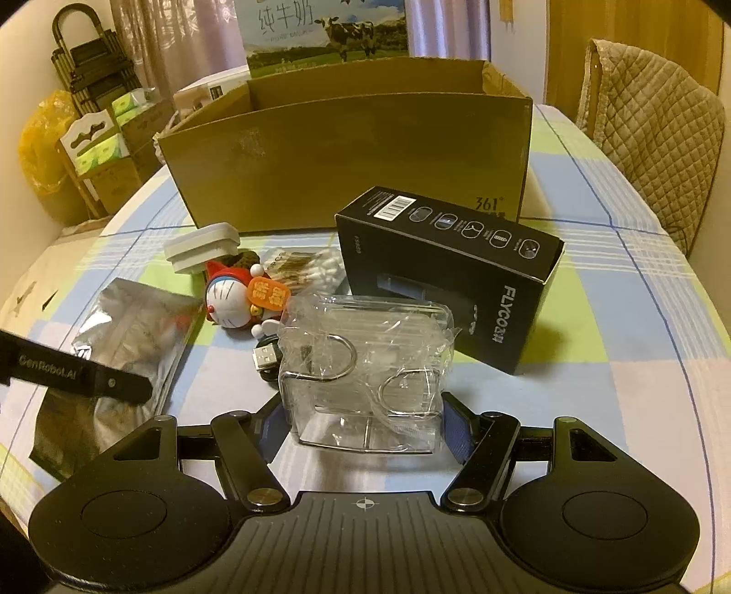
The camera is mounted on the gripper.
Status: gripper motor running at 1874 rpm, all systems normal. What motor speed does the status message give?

1874 rpm

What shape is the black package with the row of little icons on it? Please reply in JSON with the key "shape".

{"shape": "rectangular box"}

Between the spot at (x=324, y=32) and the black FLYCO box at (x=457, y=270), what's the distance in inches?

Roughly 19.2 inches

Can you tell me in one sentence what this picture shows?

A black robotic gripper holds a clear plastic-wrapped item with metal wire parts above a checked tablecloth, with boxes, a silvery pouch and a small cat figurine around it.

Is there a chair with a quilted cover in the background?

Yes, on the right.

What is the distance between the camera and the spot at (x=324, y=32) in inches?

Roughly 15.5 inches

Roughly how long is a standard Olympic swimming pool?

50 metres

